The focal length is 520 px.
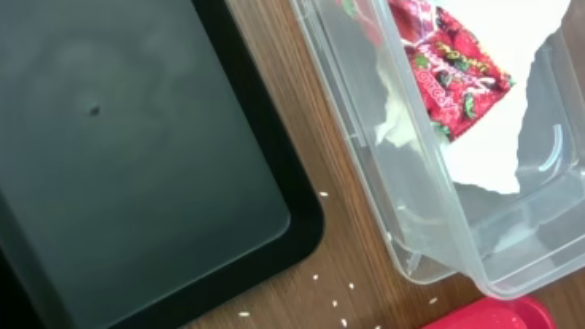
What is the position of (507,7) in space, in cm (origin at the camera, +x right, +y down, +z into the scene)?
(14.2, -10.4, 34.5)

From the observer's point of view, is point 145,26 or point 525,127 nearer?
point 145,26

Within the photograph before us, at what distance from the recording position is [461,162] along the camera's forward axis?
0.363 meters

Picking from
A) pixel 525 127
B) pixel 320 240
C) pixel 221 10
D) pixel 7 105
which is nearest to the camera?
pixel 7 105

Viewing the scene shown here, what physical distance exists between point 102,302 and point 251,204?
0.363ft

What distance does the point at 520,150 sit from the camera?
0.389m

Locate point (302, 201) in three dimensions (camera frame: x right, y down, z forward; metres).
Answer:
(0.007, 0.025, 0.345)

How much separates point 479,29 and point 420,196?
0.116 meters

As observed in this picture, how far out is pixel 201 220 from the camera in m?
0.328

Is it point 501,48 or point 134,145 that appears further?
point 501,48

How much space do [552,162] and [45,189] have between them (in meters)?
0.358

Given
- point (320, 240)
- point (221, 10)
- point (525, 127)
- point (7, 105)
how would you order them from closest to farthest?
1. point (7, 105)
2. point (221, 10)
3. point (320, 240)
4. point (525, 127)

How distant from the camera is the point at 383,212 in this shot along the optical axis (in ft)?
1.187

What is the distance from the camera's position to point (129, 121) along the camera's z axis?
316mm

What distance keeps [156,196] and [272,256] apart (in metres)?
0.085

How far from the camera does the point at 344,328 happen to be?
0.355 m

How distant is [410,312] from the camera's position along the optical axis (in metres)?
0.369

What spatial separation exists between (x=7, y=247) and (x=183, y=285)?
0.106 meters

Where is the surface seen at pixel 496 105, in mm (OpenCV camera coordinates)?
(141, -40, 360)

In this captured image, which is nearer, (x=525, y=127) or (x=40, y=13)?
(x=40, y=13)

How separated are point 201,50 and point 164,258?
5.24 inches

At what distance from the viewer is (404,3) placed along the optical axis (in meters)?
0.331

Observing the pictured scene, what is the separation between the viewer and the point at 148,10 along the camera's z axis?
1.046 feet
